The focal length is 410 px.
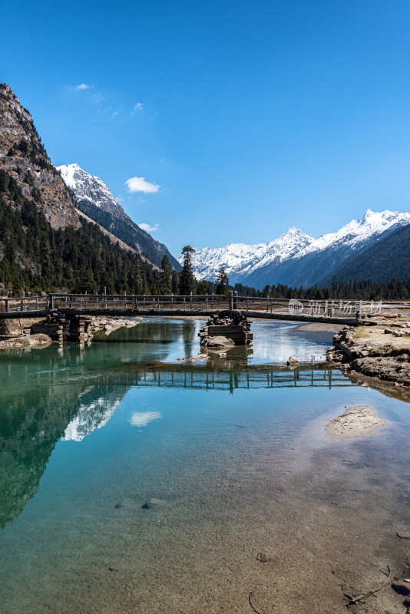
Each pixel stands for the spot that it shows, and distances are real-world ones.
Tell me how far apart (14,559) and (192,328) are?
5685cm

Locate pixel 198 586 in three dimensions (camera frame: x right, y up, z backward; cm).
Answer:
(-10, -413, -610)

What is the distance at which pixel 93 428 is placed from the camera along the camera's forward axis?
587 inches

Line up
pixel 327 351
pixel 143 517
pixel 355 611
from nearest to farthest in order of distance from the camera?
pixel 355 611 → pixel 143 517 → pixel 327 351

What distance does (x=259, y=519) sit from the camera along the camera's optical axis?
7.96m

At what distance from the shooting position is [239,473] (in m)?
10.1

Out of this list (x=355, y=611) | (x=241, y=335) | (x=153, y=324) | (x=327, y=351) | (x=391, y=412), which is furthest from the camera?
(x=153, y=324)

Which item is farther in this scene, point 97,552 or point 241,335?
point 241,335

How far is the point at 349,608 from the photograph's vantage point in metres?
5.52

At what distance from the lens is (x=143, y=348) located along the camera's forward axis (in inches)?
1559

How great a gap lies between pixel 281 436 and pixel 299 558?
20.7 ft

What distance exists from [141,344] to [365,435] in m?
32.4

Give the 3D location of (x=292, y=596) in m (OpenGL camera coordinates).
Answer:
(1.23, -4.06, -5.79)

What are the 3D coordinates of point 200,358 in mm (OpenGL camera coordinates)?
(-318, -3901, -31094)

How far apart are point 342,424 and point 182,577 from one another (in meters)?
8.88

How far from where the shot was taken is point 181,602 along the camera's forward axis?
579cm

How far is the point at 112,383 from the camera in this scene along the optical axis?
75.9ft

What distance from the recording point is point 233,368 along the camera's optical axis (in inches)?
1086

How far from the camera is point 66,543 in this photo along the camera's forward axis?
7438 millimetres

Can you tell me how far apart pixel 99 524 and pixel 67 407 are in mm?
10693

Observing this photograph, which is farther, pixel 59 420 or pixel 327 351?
pixel 327 351

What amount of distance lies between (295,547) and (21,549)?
4814mm

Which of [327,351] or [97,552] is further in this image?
[327,351]
